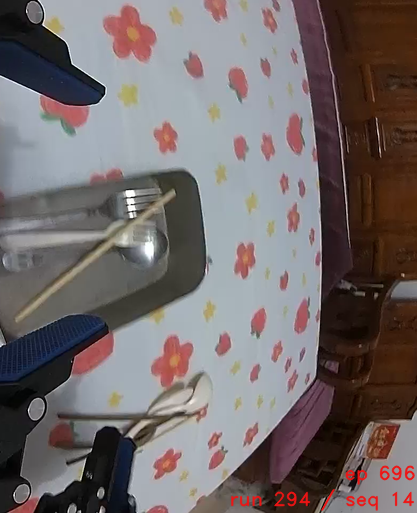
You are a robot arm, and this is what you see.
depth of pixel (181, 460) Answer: ~0.443 m
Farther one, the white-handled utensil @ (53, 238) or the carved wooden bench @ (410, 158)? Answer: the carved wooden bench
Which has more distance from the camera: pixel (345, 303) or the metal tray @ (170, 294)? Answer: pixel (345, 303)
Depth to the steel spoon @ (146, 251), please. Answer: ~0.315 m
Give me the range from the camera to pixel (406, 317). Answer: ~1.268 m
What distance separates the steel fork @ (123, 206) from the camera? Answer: ~0.306 m
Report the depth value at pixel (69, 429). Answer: ~0.289 m
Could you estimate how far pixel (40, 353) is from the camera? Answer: ~0.086 m
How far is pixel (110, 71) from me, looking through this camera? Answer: ~0.273 m
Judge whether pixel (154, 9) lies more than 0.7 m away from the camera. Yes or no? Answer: no
